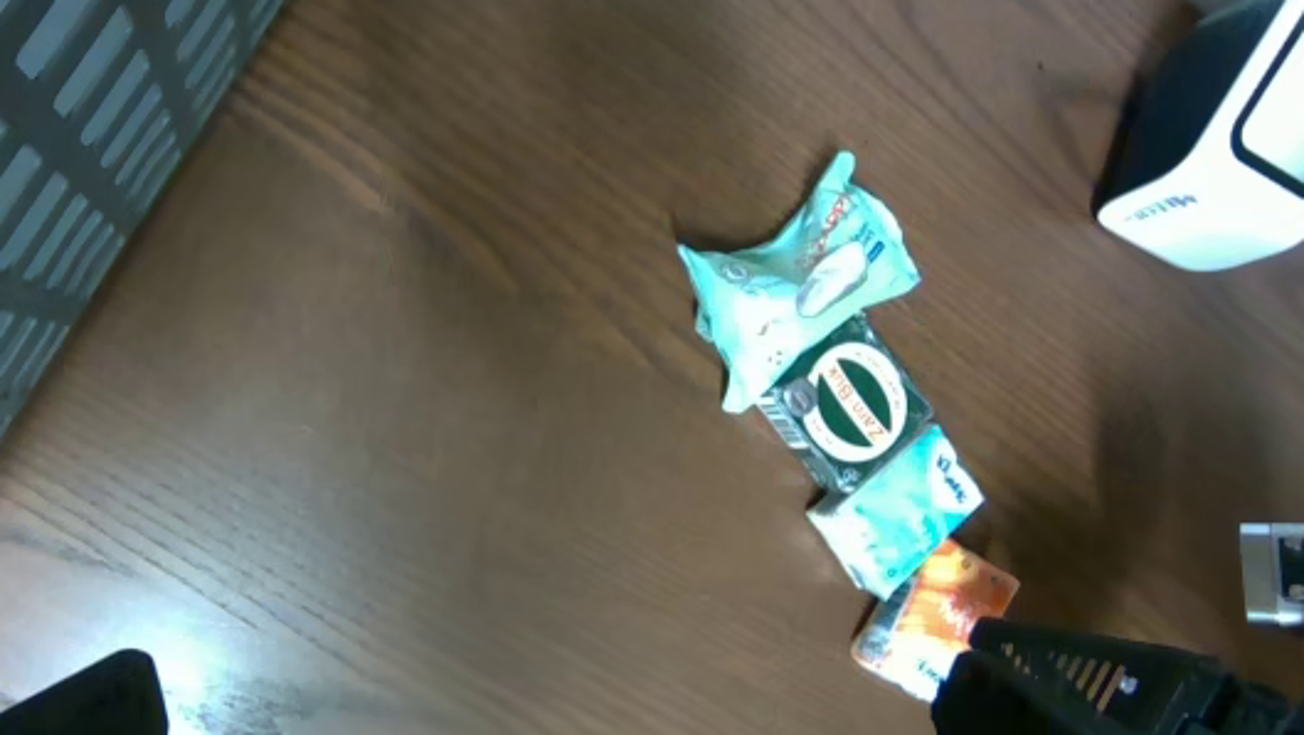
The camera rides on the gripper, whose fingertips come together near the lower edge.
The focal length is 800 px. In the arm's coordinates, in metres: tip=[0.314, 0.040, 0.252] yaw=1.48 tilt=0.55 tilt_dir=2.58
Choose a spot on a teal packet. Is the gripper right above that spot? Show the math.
Teal packet: at (780, 289)
Going straight down, the gripper lands at: (381, 511)
Gap right in the image ≈ 0.168 m
Gap up in the image ≈ 0.098 m
Image right, in the arm's axes = (cos(yaw), sin(yaw)) = (cos(1.48), sin(1.48)) = (0.091, 0.996)
Image up, in the arm's axes = (-sin(yaw), cos(yaw)) = (-0.996, 0.091)
Move = gap right × image right + gap up × image up = 0.168 × (0.091, 0.996) + 0.098 × (-0.996, 0.091) = (-0.082, 0.176) m
Goal = tip + move = (0.314, 0.040) + (-0.082, 0.176) = (0.232, 0.216) m
Length of the move = √((-0.082)² + 0.176²) = 0.194 m
Lined up (within 0.02 m)? 0.194 ≥ 0.02, so no
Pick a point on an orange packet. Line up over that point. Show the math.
Orange packet: at (913, 637)
Going straight down, the gripper lands at: (381, 511)
Gap right in the image ≈ 0.247 m
Gap up in the image ≈ -0.061 m
Image right, in the arm's axes = (cos(yaw), sin(yaw)) = (cos(1.48), sin(1.48)) = (0.091, 0.996)
Image up, in the arm's axes = (-sin(yaw), cos(yaw)) = (-0.996, 0.091)
Move = gap right × image right + gap up × image up = 0.247 × (0.091, 0.996) + (-0.061) × (-0.996, 0.091) = (0.083, 0.240) m
Goal = tip + move = (0.314, 0.040) + (0.083, 0.240) = (0.397, 0.280) m
Length of the move = √(0.083² + 0.240²) = 0.254 m
Lined up already (within 0.02 m)? 0.254 ≥ 0.02, so no
